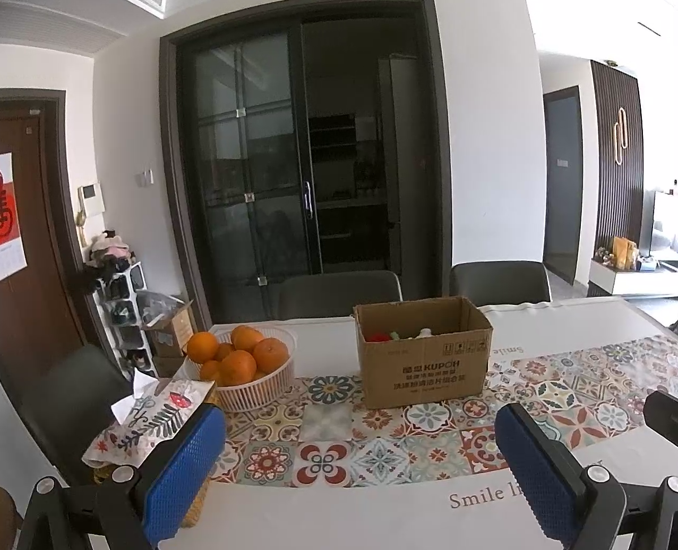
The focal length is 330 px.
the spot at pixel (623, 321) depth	74 cm
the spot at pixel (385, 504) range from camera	37 cm
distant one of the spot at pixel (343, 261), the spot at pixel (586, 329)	the spot at pixel (343, 261)
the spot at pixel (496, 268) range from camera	101 cm
